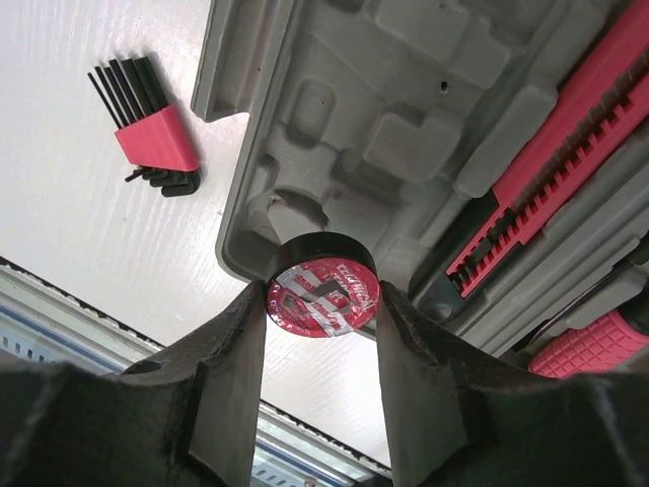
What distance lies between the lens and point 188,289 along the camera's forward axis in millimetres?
239

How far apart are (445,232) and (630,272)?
0.068 meters

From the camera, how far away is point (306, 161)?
0.512ft

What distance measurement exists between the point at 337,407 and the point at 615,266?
7.82 inches

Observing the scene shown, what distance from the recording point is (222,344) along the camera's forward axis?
0.287ft

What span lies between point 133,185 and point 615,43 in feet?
0.656

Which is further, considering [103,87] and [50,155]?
[50,155]

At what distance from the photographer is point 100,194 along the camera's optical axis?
207 mm

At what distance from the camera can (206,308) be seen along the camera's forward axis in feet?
0.806

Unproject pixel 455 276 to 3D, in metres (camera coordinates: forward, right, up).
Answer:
(0.161, 0.052, -0.014)

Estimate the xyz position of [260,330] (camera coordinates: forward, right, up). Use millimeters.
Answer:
(95, -16, -21)

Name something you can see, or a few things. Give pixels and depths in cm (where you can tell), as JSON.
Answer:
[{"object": "small black ring", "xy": [323, 294]}, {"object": "grey plastic hinged tool case", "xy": [335, 113], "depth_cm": 14.4}]

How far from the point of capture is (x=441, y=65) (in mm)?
120

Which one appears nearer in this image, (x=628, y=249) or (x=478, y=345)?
(x=628, y=249)

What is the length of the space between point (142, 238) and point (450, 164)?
0.556ft

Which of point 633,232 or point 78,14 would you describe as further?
point 78,14

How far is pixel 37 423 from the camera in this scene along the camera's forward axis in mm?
31

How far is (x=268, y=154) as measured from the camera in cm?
15.6
